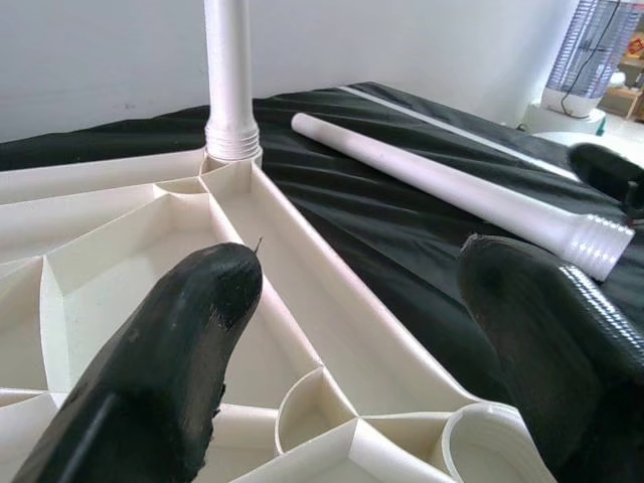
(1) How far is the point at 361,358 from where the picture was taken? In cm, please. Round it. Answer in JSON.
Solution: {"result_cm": 28}
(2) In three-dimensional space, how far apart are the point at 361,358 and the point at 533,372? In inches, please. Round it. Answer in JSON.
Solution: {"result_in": 8}
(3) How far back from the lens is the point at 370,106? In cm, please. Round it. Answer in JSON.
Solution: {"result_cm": 82}
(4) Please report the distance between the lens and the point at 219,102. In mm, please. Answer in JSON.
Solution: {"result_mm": 378}
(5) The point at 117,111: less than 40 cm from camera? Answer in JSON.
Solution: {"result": false}
